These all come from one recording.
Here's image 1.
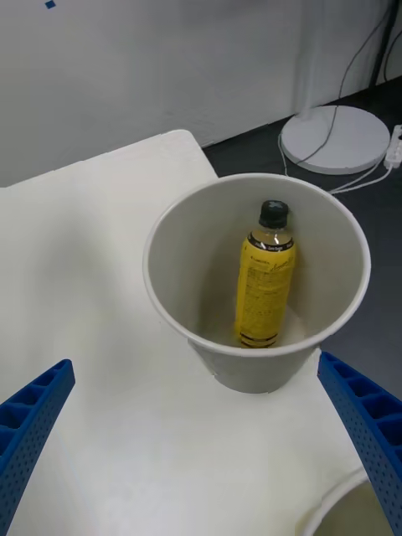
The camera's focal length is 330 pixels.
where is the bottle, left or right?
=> right
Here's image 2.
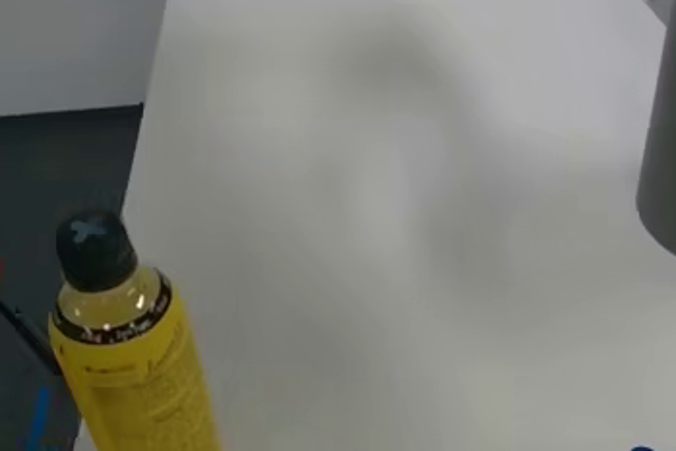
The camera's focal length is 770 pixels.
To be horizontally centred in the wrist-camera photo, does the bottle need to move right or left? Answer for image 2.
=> right
